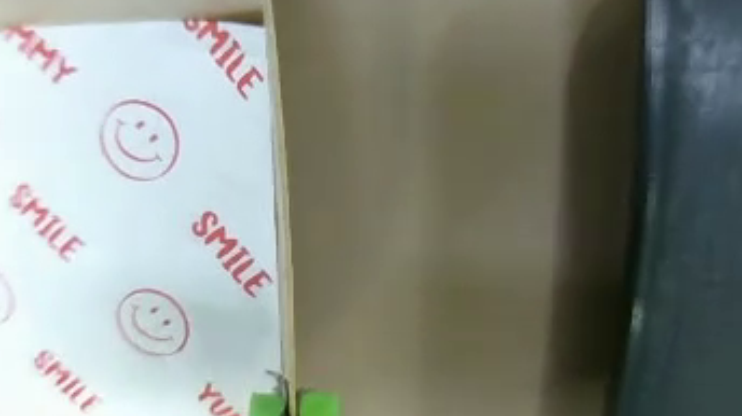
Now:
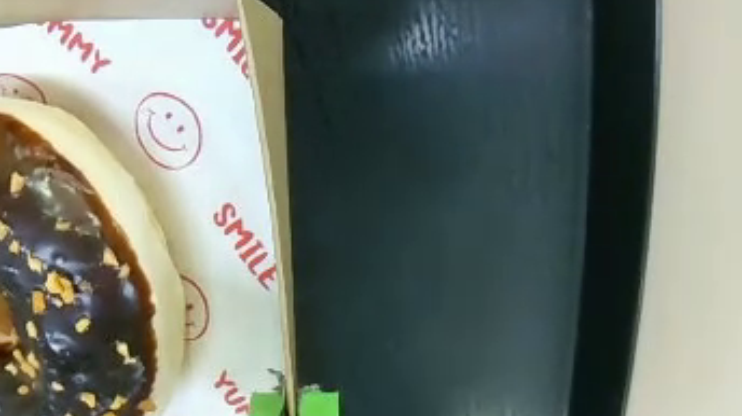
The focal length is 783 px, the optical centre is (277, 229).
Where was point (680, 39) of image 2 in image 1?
out of view
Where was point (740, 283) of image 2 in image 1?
out of view
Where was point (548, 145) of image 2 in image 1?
out of view
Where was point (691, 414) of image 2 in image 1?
out of view
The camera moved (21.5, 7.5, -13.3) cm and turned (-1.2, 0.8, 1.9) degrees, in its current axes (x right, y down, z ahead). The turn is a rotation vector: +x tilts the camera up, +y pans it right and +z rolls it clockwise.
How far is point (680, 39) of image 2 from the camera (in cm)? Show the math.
Same point in image 1: out of view, so can't triangulate
Estimated depth: about 28.0 cm
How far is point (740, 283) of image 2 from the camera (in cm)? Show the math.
Same point in image 1: out of view, so can't triangulate
Estimated depth: about 31.7 cm
